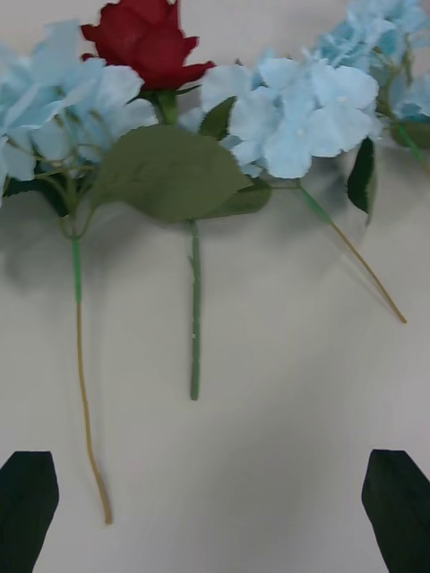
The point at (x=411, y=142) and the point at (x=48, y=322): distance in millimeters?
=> approximately 380 millimeters
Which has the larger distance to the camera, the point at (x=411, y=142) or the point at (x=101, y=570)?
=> the point at (x=411, y=142)
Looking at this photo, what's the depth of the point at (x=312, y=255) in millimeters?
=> approximately 341 millimeters
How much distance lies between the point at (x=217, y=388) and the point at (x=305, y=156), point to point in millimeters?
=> approximately 189 millimeters
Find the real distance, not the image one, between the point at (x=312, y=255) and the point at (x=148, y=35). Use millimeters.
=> approximately 225 millimeters
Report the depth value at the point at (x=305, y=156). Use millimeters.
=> approximately 243 millimeters
